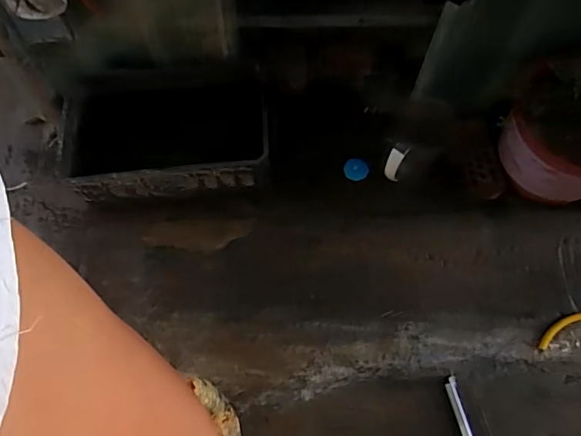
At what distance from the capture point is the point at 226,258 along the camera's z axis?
1.303m

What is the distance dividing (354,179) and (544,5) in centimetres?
62.0

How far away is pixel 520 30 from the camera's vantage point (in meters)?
1.112

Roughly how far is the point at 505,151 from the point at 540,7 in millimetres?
337

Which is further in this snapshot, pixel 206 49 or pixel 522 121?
pixel 206 49

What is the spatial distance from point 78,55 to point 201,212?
21.43 inches

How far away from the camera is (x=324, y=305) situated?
1268 millimetres

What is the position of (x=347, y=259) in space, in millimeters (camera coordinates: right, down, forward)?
(159, 116, 1303)

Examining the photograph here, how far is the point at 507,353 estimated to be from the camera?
4.005 ft

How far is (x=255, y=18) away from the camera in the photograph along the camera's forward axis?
1237 mm

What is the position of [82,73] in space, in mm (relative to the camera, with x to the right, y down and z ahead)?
(-571, -396, 1273)

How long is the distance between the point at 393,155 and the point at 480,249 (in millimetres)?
373

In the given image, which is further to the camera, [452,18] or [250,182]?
[250,182]

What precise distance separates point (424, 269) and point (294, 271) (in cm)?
35.7

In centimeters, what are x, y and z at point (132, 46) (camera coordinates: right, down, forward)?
(-44.7, -48.4, 131.1)

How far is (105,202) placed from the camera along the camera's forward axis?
4.232 ft

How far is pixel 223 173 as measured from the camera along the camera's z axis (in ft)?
4.056

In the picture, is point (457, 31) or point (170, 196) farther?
point (170, 196)

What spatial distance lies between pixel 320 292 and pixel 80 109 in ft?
2.734

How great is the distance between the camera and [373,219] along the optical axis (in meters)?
1.340

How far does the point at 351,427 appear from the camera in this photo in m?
1.187
